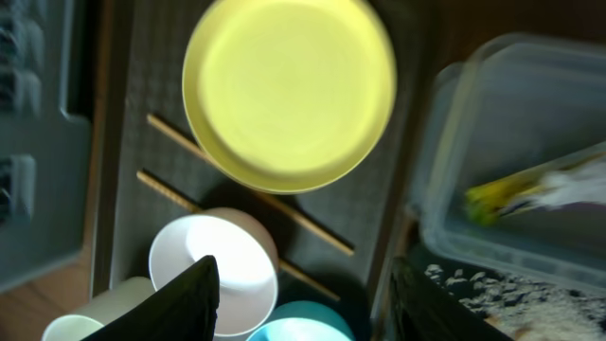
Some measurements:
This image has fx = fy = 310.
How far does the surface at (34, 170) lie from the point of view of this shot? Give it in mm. 270
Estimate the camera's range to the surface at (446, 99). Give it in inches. 10.4
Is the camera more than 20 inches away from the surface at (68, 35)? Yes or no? No
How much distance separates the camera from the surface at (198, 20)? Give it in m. 0.285
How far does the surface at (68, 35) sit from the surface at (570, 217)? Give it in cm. 47.3
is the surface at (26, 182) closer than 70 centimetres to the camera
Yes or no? Yes
